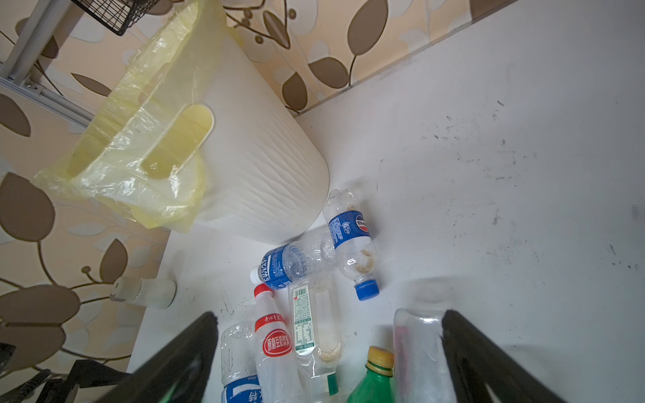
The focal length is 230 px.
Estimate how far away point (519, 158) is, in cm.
30.5
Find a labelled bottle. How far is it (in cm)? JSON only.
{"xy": [301, 258], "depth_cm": 34.4}
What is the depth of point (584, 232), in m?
0.244
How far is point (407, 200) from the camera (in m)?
0.359
